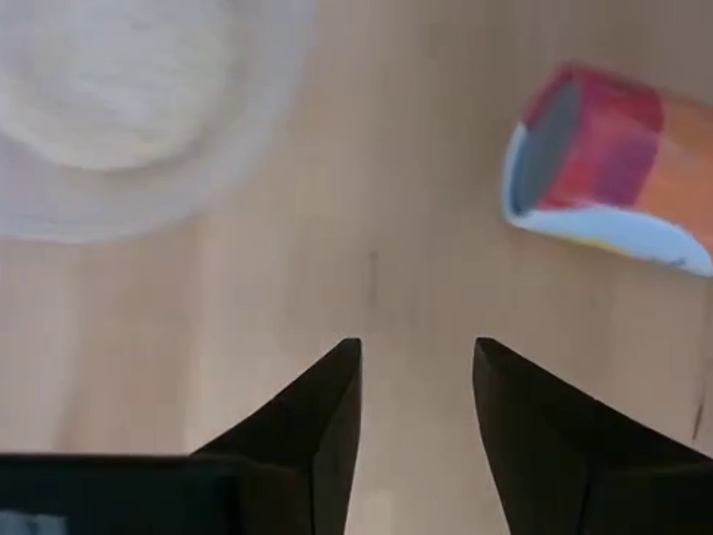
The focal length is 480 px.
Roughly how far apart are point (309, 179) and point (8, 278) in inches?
5.22

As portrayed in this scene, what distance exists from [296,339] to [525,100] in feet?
0.493

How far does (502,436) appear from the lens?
8.6 cm

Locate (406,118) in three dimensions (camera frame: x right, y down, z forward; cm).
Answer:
(2.2, -6.7, 21.5)

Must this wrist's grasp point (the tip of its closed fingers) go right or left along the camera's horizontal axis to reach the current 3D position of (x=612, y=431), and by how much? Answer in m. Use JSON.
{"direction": "right", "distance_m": 0.021}

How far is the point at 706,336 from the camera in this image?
9.00 inches

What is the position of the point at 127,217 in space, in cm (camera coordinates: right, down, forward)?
(-9.6, -2.1, 20.4)

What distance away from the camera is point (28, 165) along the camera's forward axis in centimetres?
20.1

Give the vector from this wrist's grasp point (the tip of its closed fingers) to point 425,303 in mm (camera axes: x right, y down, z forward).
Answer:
(18, -4, 109)

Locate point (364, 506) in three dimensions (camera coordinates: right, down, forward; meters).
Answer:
(0.004, 0.109, 0.218)

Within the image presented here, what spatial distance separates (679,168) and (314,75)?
0.146m

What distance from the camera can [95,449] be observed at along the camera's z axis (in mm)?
208

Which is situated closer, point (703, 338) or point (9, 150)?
point (9, 150)

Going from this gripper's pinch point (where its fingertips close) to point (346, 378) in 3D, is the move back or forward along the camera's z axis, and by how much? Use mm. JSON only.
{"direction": "back", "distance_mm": 26}

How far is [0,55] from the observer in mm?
188

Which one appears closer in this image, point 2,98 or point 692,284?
point 2,98

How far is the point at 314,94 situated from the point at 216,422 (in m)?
0.150

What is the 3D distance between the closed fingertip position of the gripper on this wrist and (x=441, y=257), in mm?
114

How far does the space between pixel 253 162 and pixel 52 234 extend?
0.089 meters

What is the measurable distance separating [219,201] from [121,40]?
7.3cm

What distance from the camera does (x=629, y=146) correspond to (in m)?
0.156

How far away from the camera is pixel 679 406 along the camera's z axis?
22.8 cm

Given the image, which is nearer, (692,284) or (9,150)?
(9,150)

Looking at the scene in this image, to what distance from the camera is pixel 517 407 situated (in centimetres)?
7.8

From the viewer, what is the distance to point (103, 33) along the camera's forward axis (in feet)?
0.632
